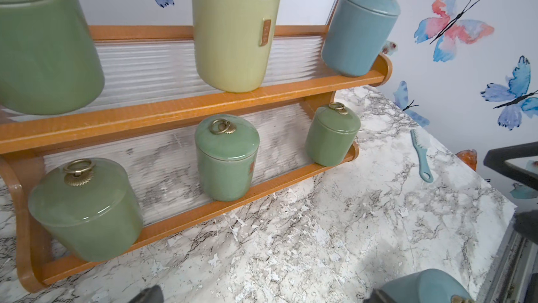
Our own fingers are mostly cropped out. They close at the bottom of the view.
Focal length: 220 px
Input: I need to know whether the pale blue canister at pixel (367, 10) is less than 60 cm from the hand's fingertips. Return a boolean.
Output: True
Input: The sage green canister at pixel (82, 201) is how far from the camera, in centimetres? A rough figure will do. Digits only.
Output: 19
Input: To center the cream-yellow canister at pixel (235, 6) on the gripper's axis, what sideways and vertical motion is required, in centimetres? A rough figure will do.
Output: left 2 / up 12
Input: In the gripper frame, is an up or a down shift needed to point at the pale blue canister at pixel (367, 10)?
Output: up
